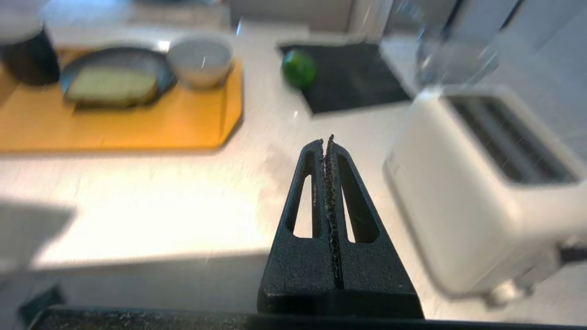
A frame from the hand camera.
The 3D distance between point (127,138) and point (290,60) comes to 32.3 cm.
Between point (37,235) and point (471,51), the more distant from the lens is point (471,51).
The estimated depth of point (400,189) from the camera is 41.8 cm.
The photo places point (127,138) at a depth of 47.1 cm.
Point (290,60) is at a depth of 57.8 cm.
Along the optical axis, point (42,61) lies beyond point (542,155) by 18.6 cm.
